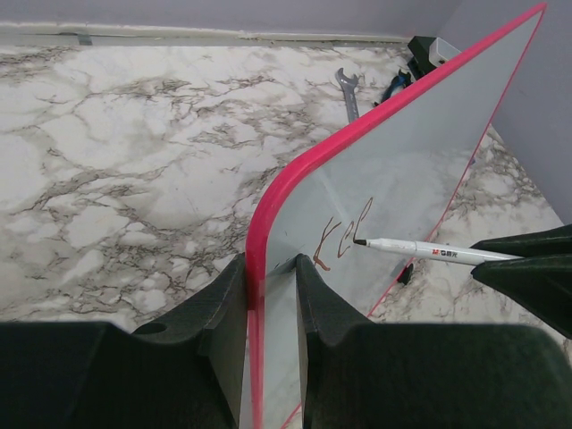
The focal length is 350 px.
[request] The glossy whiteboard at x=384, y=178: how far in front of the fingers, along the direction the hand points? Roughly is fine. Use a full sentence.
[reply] The glossy whiteboard at x=384, y=178 lies ahead of the gripper tips, along the gripper axis, by 0.06m.
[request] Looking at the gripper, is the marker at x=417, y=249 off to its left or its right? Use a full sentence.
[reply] Compared with the jaws, the marker at x=417, y=249 is off to the right.
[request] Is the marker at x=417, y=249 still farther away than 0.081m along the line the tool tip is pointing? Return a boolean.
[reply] False
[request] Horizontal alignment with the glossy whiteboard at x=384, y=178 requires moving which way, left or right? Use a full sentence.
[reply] With the gripper as reference, the glossy whiteboard at x=384, y=178 sits to the right.
